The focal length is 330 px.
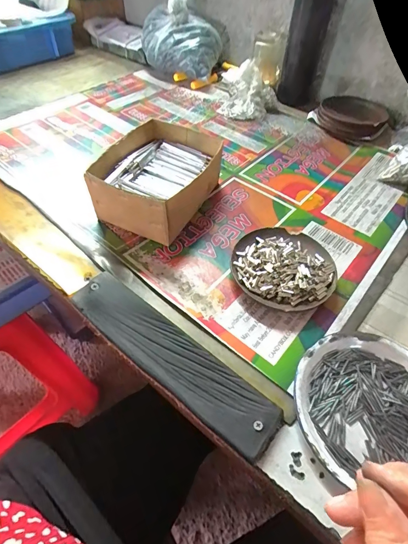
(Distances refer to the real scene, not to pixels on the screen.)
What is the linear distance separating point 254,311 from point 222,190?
0.664 ft

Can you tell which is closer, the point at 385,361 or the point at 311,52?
the point at 385,361

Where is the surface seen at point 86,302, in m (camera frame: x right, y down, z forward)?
(-0.121, 0.032, 0.339)

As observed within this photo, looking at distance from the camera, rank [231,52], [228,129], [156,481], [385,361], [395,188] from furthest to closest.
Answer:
[231,52] → [156,481] → [228,129] → [395,188] → [385,361]

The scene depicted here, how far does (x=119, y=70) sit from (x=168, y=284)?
0.583 meters

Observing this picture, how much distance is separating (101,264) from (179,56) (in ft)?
1.660

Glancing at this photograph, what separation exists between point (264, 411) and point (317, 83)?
639mm

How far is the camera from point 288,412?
28.8cm

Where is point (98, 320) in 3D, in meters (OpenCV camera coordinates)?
(-0.104, 0.048, 0.325)

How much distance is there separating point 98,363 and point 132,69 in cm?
81.0

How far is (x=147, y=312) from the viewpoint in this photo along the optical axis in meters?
0.335

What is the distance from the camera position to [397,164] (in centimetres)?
48.0

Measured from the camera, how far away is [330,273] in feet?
1.188

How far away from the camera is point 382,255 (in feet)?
1.319

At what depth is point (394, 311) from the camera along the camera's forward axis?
357 millimetres

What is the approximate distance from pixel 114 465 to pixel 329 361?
519 mm

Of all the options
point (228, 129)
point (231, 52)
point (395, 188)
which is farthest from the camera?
point (231, 52)

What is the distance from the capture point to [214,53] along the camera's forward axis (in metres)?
0.664

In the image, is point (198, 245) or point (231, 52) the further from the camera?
point (231, 52)

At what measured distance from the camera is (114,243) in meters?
0.397

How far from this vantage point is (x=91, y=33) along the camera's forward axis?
77.7cm

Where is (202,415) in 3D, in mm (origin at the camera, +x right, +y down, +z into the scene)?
(-1, 119, 278)

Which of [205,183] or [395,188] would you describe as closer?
[205,183]
